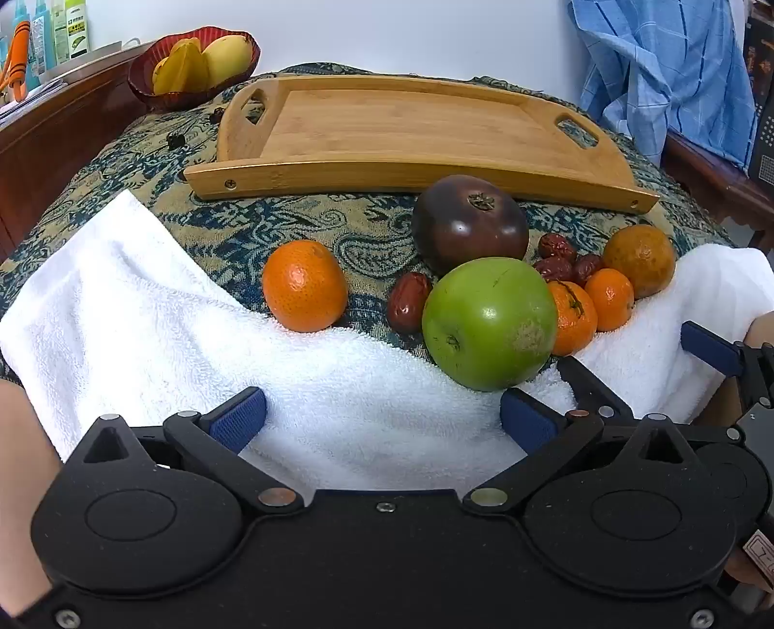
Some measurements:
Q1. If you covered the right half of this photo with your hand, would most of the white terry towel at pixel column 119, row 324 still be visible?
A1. Yes.

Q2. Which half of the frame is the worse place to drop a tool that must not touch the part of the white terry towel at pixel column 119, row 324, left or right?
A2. Left.

